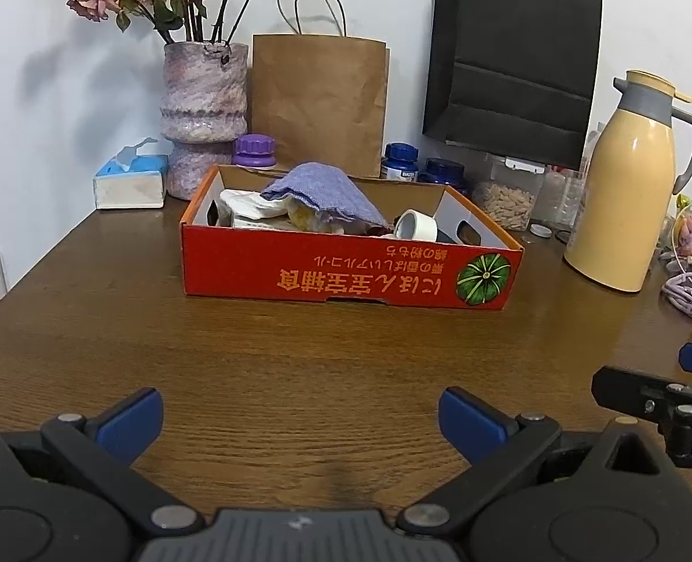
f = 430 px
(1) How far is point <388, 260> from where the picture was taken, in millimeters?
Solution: The distance between the lens and point <388, 260> is 387 mm.
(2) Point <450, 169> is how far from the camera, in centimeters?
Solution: Point <450, 169> lies at roughly 68.6 cm from the camera.
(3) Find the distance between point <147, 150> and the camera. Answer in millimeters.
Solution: Seen from the camera, point <147, 150> lies at a depth of 641 mm.
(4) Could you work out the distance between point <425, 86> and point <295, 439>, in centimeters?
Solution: Between point <425, 86> and point <295, 439>, the distance is 62.3 cm.
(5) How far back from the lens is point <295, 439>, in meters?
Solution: The camera sees point <295, 439> at a depth of 0.255 m.
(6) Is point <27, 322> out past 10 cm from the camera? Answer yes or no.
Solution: Yes
